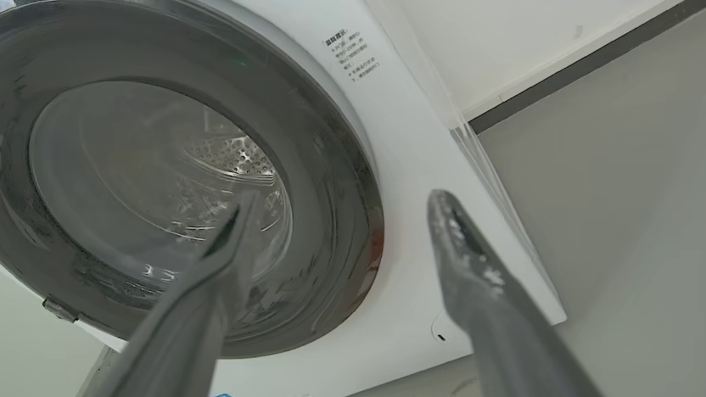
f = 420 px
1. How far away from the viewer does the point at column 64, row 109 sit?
15.9 inches
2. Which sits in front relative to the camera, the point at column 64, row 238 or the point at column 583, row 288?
the point at column 64, row 238
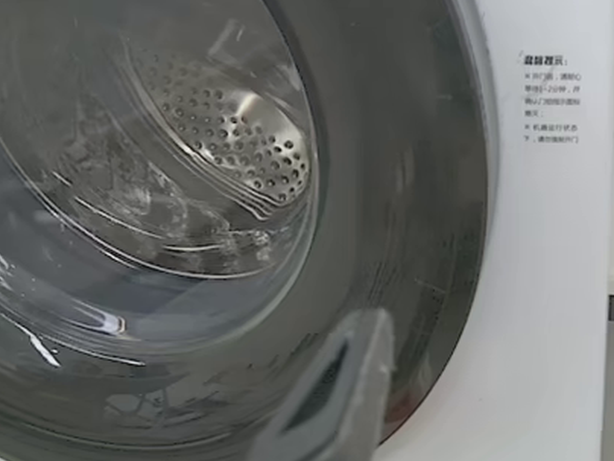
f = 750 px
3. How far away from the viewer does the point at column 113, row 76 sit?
20.2 inches
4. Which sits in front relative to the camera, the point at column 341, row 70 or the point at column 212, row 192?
the point at column 341, row 70
